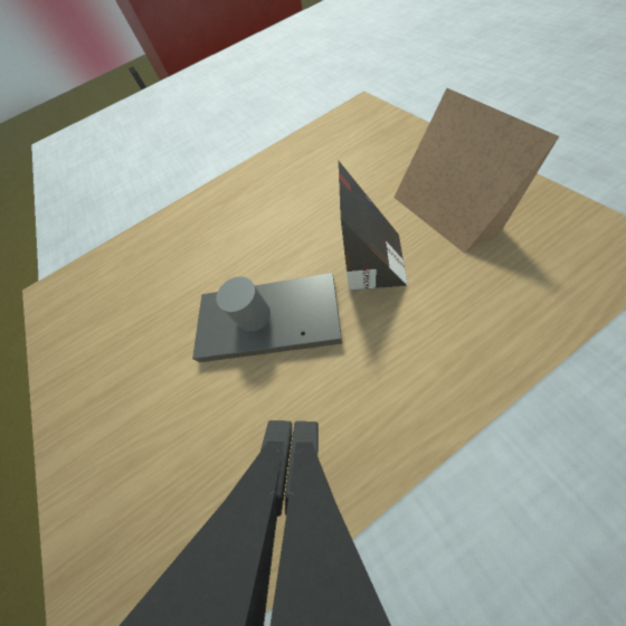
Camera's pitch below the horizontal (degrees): 61
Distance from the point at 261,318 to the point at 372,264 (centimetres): 10.3
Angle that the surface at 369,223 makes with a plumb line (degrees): 31
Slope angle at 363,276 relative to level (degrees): 90
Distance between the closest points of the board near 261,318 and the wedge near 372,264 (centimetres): 1.2
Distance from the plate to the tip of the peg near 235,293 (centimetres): 3.9
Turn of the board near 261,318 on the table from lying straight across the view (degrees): 4
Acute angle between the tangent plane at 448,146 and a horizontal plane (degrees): 62
